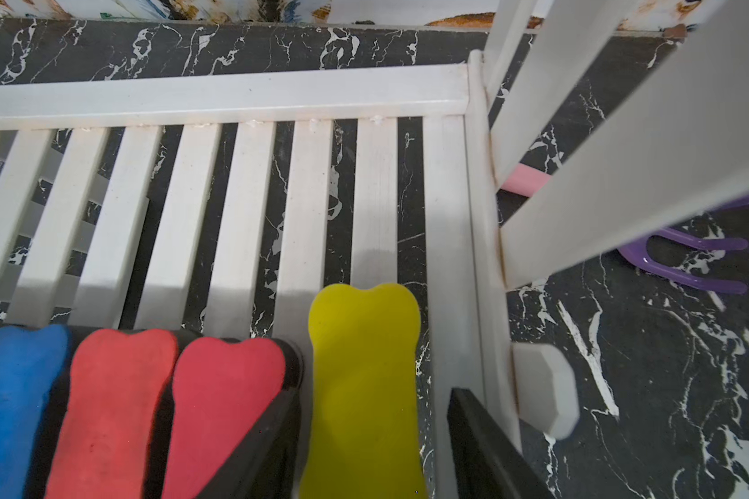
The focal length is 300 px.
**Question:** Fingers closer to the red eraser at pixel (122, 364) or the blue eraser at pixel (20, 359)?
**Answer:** The red eraser.

